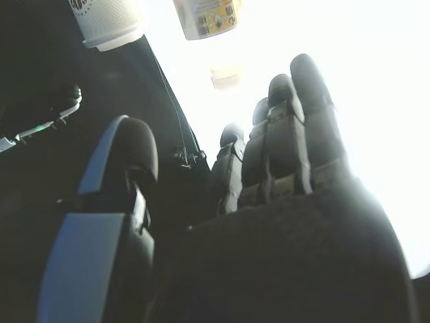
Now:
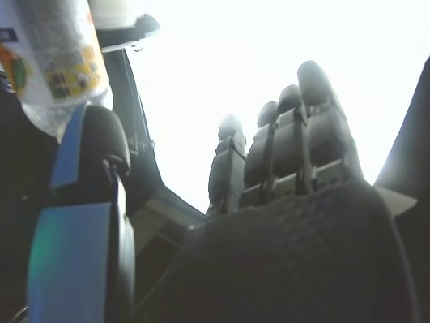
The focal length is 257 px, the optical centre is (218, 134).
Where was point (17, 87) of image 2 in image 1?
moved
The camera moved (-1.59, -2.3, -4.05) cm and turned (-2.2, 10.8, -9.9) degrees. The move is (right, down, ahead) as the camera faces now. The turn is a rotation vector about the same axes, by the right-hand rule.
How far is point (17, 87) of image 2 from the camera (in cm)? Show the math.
Same point in image 1: it moved, so can't triangulate
Estimated depth ≈ 15.0 cm
